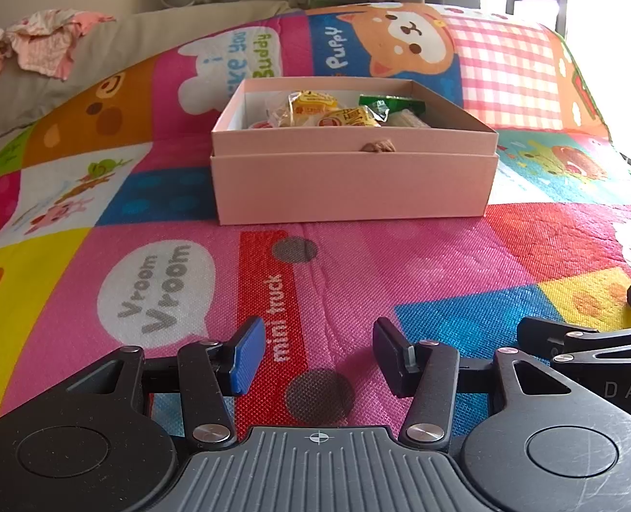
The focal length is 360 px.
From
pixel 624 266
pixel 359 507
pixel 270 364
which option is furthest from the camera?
pixel 624 266

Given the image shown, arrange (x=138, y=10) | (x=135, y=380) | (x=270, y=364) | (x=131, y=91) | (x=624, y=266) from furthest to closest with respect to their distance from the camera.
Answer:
(x=138, y=10) > (x=131, y=91) > (x=624, y=266) > (x=270, y=364) > (x=135, y=380)

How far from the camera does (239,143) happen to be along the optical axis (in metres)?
0.210

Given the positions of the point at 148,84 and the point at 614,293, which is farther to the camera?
the point at 148,84

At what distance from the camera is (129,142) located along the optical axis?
1.239ft

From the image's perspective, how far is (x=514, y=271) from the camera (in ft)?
0.686

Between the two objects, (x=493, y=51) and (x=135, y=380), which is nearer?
(x=135, y=380)

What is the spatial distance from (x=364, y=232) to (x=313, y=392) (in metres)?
0.126

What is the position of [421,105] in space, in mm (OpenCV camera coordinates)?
(108, -153, 336)

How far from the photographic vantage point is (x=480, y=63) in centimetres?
41.5

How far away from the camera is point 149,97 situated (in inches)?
14.78

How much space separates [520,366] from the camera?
0.265 feet

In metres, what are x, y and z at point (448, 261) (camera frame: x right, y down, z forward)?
(0.083, 0.004, 0.218)

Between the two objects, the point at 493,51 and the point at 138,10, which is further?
the point at 138,10

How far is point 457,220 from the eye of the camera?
10.05 inches

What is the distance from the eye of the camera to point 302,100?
321 millimetres

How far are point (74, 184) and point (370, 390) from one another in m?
0.394

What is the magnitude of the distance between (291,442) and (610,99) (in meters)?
2.398

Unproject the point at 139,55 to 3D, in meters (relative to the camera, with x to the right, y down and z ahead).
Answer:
(-0.512, -0.571, 0.842)

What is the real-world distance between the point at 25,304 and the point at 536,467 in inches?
9.72

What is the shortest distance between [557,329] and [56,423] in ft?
0.589

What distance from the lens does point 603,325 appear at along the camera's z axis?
16.7 cm

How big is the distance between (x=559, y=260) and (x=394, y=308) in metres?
0.139
